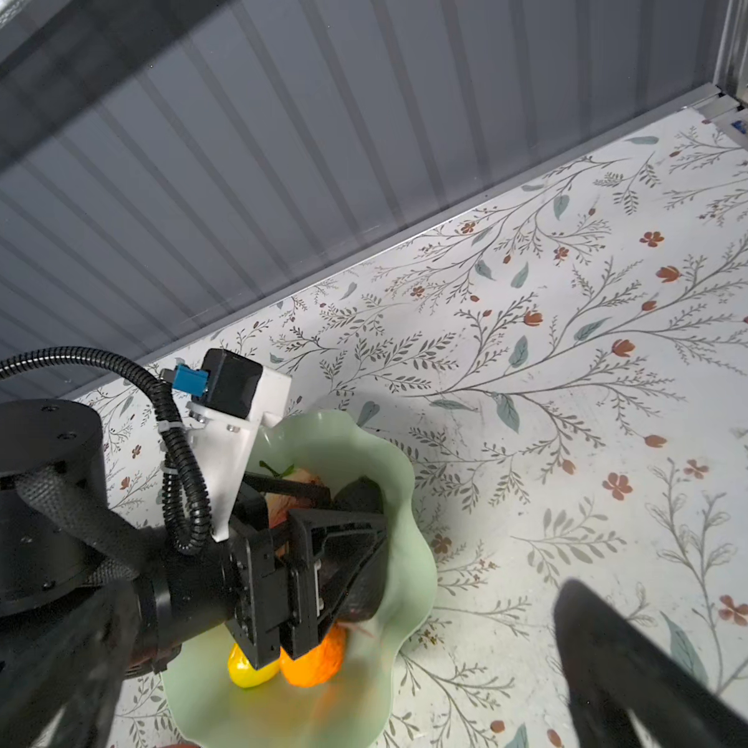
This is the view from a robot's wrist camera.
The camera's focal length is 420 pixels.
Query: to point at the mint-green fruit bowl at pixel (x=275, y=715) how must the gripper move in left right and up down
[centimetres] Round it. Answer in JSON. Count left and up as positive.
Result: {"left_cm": 5, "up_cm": -23}
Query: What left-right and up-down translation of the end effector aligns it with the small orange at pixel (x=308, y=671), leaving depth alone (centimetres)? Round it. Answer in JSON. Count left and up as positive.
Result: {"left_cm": 2, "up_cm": -21}
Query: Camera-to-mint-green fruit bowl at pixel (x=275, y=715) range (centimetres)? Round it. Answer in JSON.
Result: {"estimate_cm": 27}
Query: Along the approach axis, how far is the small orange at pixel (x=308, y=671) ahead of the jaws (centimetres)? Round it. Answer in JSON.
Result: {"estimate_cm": 10}
